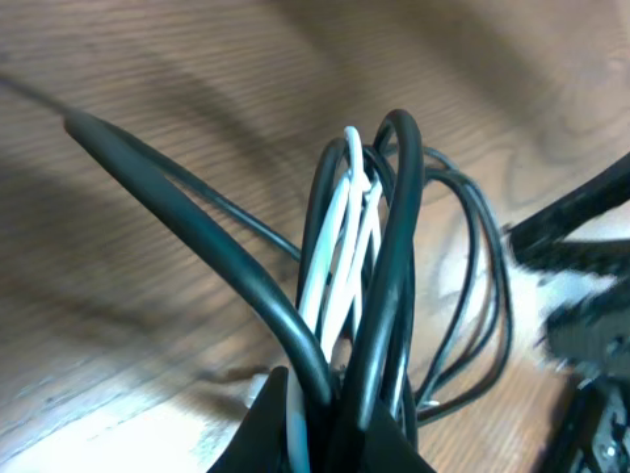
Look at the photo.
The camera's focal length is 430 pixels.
is pixel x=41, y=323 more distant from the lens than pixel x=201, y=268
Options: No | Yes
=> No
how much farther is pixel x=530, y=95 compared to pixel x=378, y=174
Options: 28.2 cm | 54.6 cm | 14.6 cm
=> 28.2 cm
Is pixel x=108, y=202 less than 30 cm from the camera?
Options: Yes | No
=> Yes
Pixel x=200, y=231 and pixel x=444, y=330: which is further from the camera?
Options: pixel x=444, y=330 | pixel x=200, y=231
=> pixel x=444, y=330
Between pixel x=530, y=95 and pixel x=201, y=268, how far is it?
Options: 11.4 cm | 38.7 cm | 21.0 cm | 71.3 cm
=> 38.7 cm
If you measured straight from pixel x=444, y=330 to pixel x=108, y=202 with a ruler, what would you get?
Options: 33.3 cm | 20.8 cm | 85.2 cm | 53.3 cm
=> 20.8 cm
